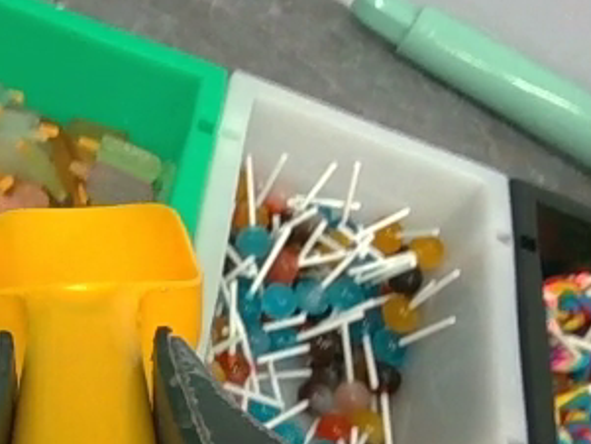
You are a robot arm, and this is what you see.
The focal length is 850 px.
(1) What is the distance between the camera and point [315, 205]?
Solution: Around 36.5 cm.
(2) what depth is point [309, 234] at
Solution: It's roughly 35.2 cm from the lens.
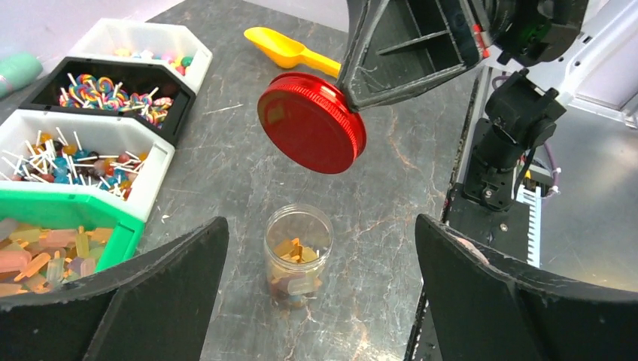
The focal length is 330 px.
(3) What is the distance between the camera and point [322, 99]?
Solution: Around 15.5 cm.
(4) what depth is point [476, 37] at
Solution: It's roughly 18.2 cm from the lens.
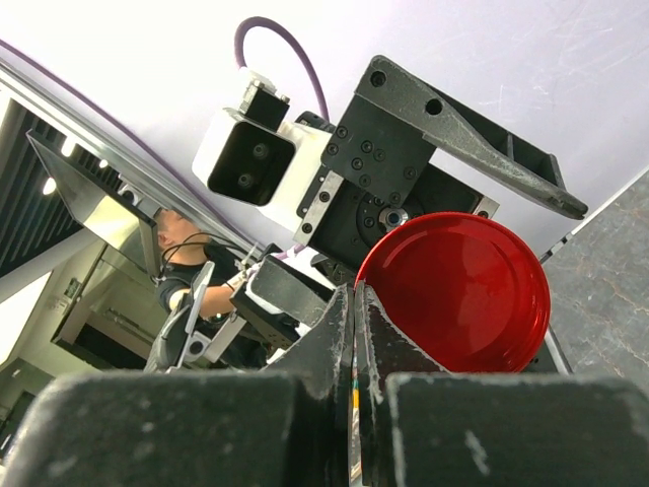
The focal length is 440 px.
(5) What is the distance between the camera and point [205, 118]?
Solution: Around 70.3 cm.
(6) what depth is point [359, 295] at
Solution: It's roughly 13.3 cm from the lens.
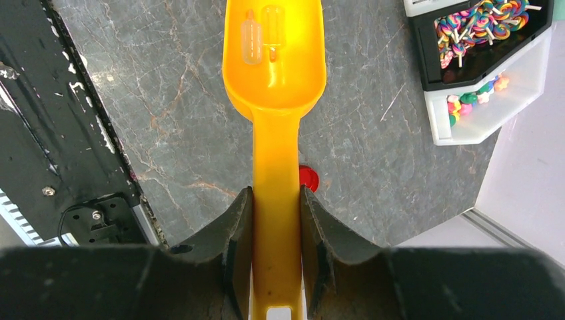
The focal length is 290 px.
(7) What is the distance between the camera and point [451, 71]?
Solution: Around 43.1 cm.
(8) what depth is point [166, 232] at
Solution: It's roughly 40.4 cm from the lens.
